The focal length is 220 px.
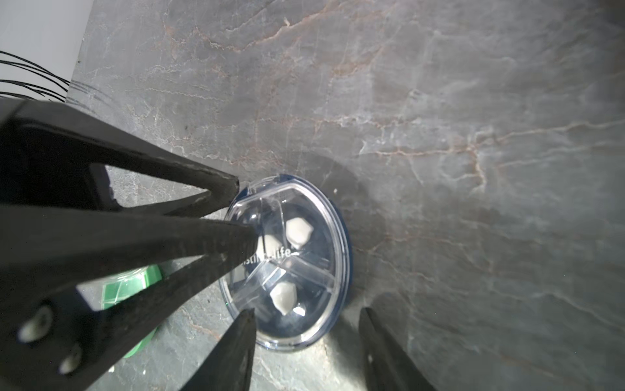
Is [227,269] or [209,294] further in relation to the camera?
[209,294]

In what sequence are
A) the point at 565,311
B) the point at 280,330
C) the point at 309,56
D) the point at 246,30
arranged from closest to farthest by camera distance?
the point at 565,311 < the point at 280,330 < the point at 309,56 < the point at 246,30

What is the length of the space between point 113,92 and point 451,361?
0.38 metres

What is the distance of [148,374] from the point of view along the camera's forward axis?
0.557 ft

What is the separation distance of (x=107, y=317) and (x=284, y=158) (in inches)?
3.78

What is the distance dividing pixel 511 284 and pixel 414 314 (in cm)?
3.4

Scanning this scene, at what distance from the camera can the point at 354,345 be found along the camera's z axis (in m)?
0.10

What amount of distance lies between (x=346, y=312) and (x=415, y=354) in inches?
1.19

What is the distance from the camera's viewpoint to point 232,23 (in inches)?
6.46

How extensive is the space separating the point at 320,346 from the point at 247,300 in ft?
0.14

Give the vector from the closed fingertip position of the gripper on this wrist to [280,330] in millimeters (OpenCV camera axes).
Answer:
(-12, 6, 2)

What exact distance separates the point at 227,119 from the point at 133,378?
210 millimetres

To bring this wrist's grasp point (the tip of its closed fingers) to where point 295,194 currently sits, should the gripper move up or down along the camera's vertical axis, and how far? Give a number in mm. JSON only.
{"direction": "up", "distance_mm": 51}

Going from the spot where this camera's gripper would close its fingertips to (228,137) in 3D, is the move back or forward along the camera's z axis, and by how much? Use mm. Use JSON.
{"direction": "forward", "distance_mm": 58}

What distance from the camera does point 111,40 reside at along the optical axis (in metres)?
0.28

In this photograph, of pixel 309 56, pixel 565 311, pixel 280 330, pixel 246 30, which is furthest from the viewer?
pixel 246 30

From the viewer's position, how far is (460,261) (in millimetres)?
83

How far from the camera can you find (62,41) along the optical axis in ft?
1.21

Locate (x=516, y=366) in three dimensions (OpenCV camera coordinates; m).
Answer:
(0.070, 0.053, 0.073)

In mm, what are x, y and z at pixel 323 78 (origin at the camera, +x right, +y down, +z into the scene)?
(9, -60, 120)

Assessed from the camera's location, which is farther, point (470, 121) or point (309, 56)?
point (309, 56)

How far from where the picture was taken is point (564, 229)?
70 millimetres

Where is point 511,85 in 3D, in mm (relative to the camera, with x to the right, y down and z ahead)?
(76, -38, 81)

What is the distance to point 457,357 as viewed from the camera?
8.0 cm

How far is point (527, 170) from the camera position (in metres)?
0.08

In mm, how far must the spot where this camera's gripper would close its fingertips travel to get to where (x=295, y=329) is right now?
7

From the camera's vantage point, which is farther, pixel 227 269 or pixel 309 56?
pixel 309 56
